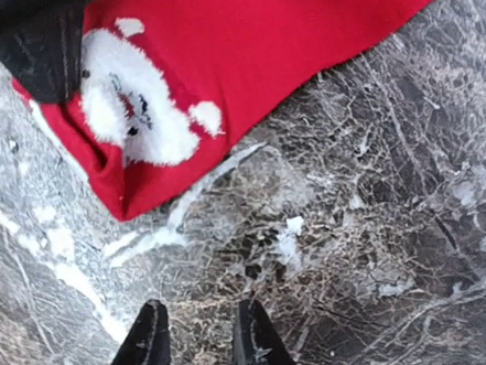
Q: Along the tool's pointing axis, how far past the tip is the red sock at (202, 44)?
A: 0.091 m along the approach axis.
